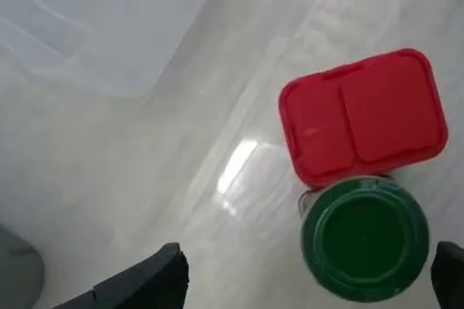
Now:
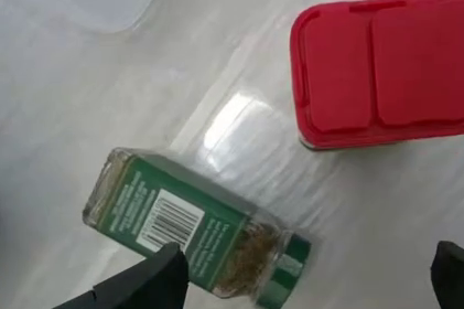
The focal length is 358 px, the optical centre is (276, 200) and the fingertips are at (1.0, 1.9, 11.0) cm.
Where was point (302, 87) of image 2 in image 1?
[294, 143]
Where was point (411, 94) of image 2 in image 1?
[382, 135]
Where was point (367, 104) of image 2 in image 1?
[348, 148]
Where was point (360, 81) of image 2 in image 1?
[339, 129]
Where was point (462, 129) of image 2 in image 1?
[429, 154]
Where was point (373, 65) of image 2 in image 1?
[347, 117]
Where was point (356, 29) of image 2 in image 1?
[329, 92]
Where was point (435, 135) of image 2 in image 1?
[407, 163]
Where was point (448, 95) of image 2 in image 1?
[410, 130]
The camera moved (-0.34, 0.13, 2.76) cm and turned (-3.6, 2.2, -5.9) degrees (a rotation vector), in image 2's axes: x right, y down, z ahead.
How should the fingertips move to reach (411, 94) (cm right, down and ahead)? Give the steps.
In image 1: (382, 135)
Lens distortion: small
With the camera's turn undone = (382, 135) rotated by (3.6, -2.2, 5.9) degrees = (376, 123)
Shift in x = 376 - 411 = -35 px
Pixels from centre = 376 - 276 = 100 px
Depth = (focal length × move right - pixels from centre × move ahead) / shift = (358 × (-0.34) - 100 × 2.76) / (-35) = (-121.72 - 276) / (-35) = -397.72 / (-35) = 11.4 cm
Right of the camera = (x - centre x) × depth / focal length = (411 - 276) × 11.4 / 358 = 4.3 cm
Down from the camera = (y - centre y) × depth / focal length = (94 - 200) × 11.4 / 358 = -3.4 cm
Offset = (right, down, depth) - fingertips = (4.3, -3.4, 11.4) - (1.0, 1.9, 11.0) = (3.3, -5.3, 0.4) cm
Would closing now pinch that exact spot? no
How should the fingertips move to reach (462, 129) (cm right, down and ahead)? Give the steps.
In image 1: (429, 154)
Lens distortion: small
With the camera's turn undone = (429, 154) rotated by (3.6, -2.2, 5.9) degrees = (419, 147)
Shift in x = 419 - 462 = -43 px
Pixels from centre = 419 - 276 = 143 px
Depth = (focal length × move right - pixels from centre × move ahead) / shift = (358 × (-0.34) - 143 × 2.76) / (-43) = (-121.72 - 394.68) / (-43) = -516.4 / (-43) = 12.0 cm
Right of the camera = (x - centre x) × depth / focal length = (462 - 276) × 12.0 / 358 = 6.2 cm
Down from the camera = (y - centre y) × depth / focal length = (129 - 200) × 12.0 / 358 = -2.4 cm
Offset = (right, down, depth) - fingertips = (6.2, -2.4, 12.0) - (1.0, 1.9, 11.0) = (5.2, -4.3, 1.0) cm
Would closing now pinch that exact spot? no
